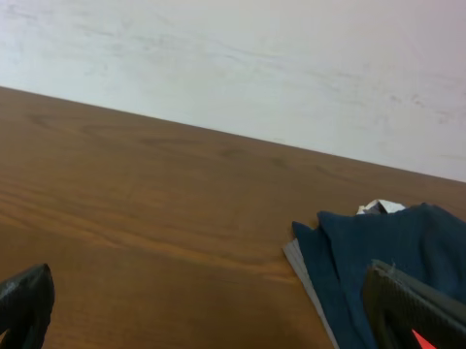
(1) How much reach is still needed along the approach axis to get level with the fabric at (458, 257)?
A. 329 mm
B. 180 mm
Solution: B
(2) How far does the fabric at (458, 257) sit to either side of the jaws?
A. right 254 mm
B. left 254 mm
Solution: A
